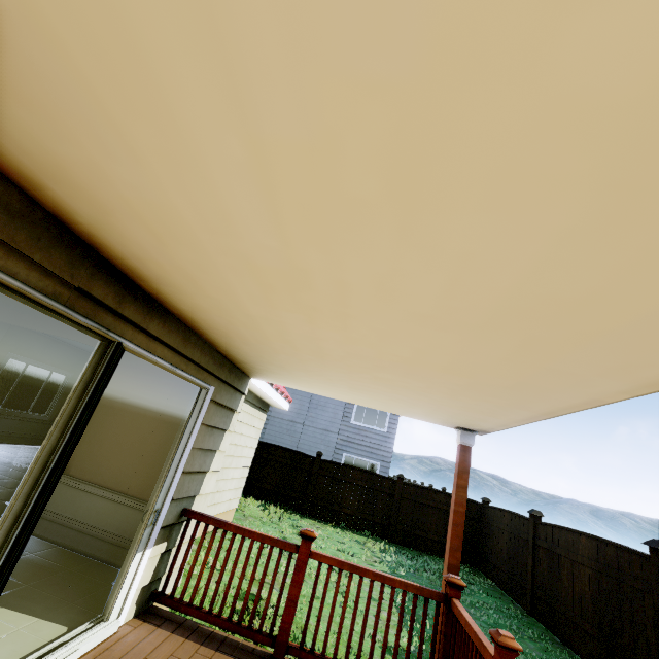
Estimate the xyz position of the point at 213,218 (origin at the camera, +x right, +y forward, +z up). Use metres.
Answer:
(-0.45, 1.29, 0.43)

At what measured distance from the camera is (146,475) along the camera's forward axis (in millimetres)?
4176

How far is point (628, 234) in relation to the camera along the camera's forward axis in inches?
34.2

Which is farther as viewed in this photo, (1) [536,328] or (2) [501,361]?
(2) [501,361]

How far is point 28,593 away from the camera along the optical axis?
9.57 ft

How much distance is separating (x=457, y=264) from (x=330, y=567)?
10.8 ft

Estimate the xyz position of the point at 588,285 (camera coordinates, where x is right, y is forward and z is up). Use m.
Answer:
(0.86, 1.09, 0.14)

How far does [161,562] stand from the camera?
3291 millimetres

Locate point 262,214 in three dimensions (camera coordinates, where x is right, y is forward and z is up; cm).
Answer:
(-24, 119, 42)

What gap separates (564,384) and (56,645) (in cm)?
385

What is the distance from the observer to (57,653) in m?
2.23

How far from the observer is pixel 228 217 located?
49.7 inches

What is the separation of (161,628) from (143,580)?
1.40 ft

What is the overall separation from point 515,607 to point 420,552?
3.65 metres

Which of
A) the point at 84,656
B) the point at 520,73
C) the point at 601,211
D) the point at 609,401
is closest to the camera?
the point at 520,73

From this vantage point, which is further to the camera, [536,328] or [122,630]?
[122,630]

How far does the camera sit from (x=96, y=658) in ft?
7.92

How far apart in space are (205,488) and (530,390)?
3.62 meters

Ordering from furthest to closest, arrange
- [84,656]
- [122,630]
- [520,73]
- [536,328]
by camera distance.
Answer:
[122,630] > [84,656] > [536,328] > [520,73]

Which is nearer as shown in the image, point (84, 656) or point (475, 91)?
point (475, 91)

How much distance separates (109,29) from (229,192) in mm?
464

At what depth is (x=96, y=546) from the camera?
3.90 metres

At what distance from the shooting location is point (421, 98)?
0.69m
